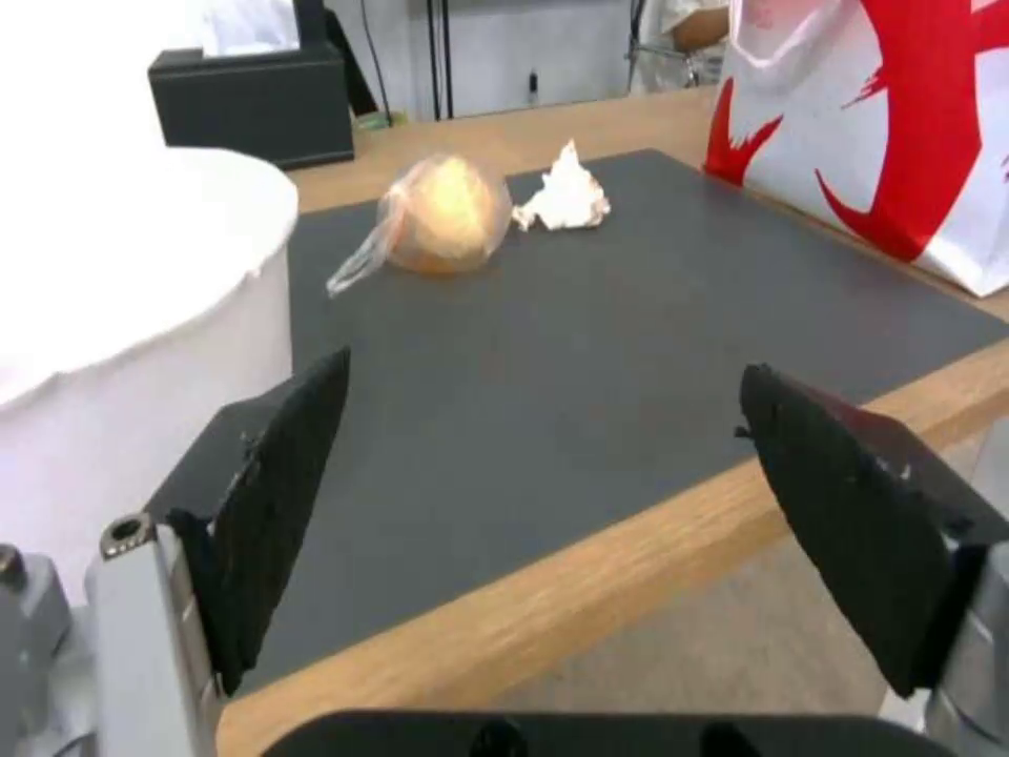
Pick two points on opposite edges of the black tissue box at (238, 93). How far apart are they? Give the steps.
Real size ≈ 20.5 cm
Edges: (157, 107), (348, 75)
Size in pixels = √((348 - 157)² + (107 - 75)²) = 194 px
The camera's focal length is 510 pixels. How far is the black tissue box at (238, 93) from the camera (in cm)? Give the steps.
Distance from the camera = focal length · real size / size in pixels = 510 · 20.5 / 194 = 53.9 cm
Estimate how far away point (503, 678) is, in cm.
20.2
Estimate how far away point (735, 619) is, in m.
1.131
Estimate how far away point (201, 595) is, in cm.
7.8
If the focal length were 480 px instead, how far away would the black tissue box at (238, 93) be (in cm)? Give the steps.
Distance from the camera = focal length · real size / size in pixels = 480 · 20.5 / 194 = 50.7 cm
